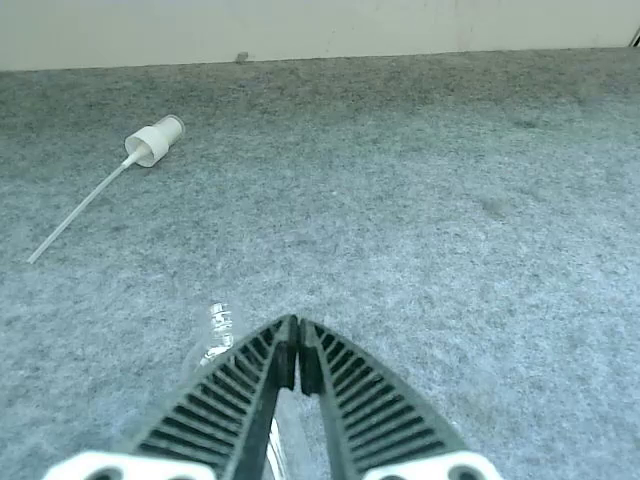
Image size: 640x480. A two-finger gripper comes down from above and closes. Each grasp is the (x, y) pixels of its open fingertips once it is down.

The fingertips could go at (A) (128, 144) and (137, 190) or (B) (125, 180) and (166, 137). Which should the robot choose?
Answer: A

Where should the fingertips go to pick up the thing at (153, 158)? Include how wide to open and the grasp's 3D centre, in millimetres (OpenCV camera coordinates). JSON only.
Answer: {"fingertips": [[110, 157], [188, 156]], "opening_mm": 51, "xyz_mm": [-123, -57, 306]}

